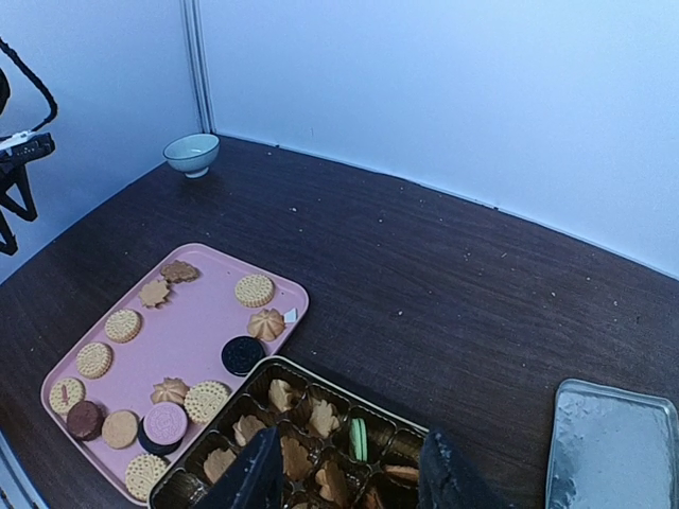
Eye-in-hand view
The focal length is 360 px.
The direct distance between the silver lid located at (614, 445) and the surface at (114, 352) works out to 575 mm.
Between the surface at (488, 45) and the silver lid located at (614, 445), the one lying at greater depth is the surface at (488, 45).
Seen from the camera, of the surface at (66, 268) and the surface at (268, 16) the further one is the surface at (268, 16).
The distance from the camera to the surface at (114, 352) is 353 mm.
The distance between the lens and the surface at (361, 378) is 355 mm.
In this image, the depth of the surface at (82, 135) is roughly 543 mm.
